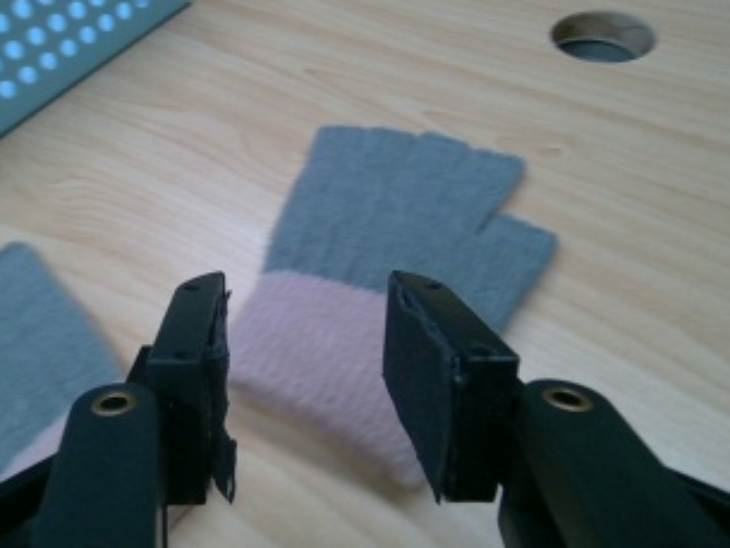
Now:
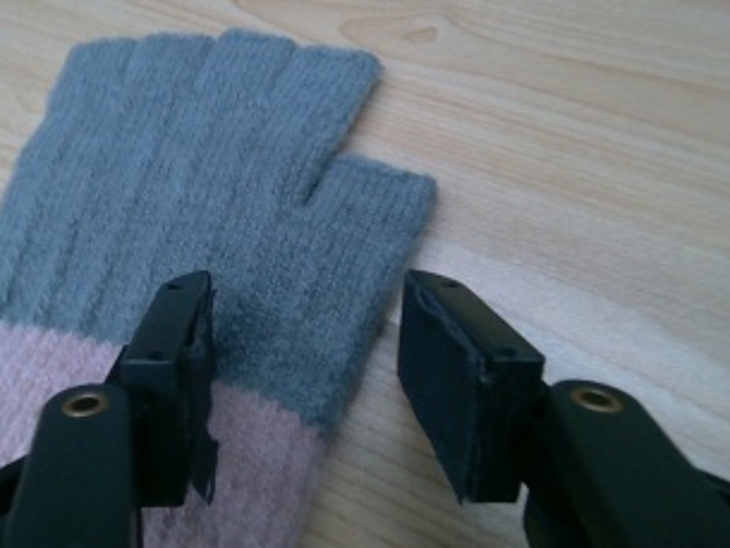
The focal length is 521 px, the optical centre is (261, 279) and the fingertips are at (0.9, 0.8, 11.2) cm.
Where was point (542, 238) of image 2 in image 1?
[622, 280]
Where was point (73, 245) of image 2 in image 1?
[335, 238]
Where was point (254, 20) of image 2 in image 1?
[439, 128]
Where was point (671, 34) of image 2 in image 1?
[720, 174]
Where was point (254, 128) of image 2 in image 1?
[446, 190]
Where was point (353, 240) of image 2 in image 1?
[507, 257]
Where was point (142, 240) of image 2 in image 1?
[379, 241]
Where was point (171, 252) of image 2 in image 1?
[398, 248]
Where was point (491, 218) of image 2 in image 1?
[590, 264]
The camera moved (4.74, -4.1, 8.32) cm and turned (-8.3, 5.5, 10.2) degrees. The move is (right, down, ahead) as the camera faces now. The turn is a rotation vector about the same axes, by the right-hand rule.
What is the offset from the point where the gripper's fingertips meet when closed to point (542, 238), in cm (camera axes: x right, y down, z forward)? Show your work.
In image 1: (622, 280)
Lens distortion: small
With the camera's turn undone = (622, 280) rotated by (8.3, -5.5, -10.2) degrees = (547, 149)
Disparity in y = 149 - 238 = -89 px
Pixels from centre = 149 - 279 = -130 px
Depth = (focal length * move down - pixels from centre * move ahead) / disparity = (521 * (-4.1) - (-130) * 8.32) / (-89) = (-2136.1 - (-1081.6)) / (-89) = -1054.5 / (-89) = 11.8 cm
Right of the camera = (x - centre x) * depth / focal length = (542 - 261) * 11.8 / 521 = 6.4 cm
Down from the camera = (y - centre y) * depth / focal length = (238 - 279) * 11.8 / 521 = -0.9 cm
Offset = (right, down, depth) - fingertips = (6.4, -0.9, 11.8) - (0.9, 0.8, 11.2) = (5.5, -1.7, 0.6) cm
Would closing now pinch that exact spot? no
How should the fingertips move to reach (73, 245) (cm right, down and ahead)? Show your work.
In image 1: (335, 238)
Lens distortion: small
With the camera's turn undone = (335, 238) rotated by (8.3, -5.5, -10.2) degrees = (271, 153)
Disparity in x = 271 - 73 = 198 px
Pixels from centre = 271 - 261 = 10 px
Depth = (focal length * move right - pixels from centre * move ahead) / disparity = (521 * 4.74 - 10 * 8.32) / 198 = (2469.54 - 83.2) / 198 = 2386.34 / 198 = 12.1 cm
Right of the camera = (x - centre x) * depth / focal length = (73 - 261) * 12.1 / 521 = -4.4 cm
Down from the camera = (y - centre y) * depth / focal length = (245 - 279) * 12.1 / 521 = -0.8 cm
Offset = (right, down, depth) - fingertips = (-4.4, -0.8, 12.1) - (0.9, 0.8, 11.2) = (-5.3, -1.6, 0.9) cm
Would closing now pinch that exact spot? no
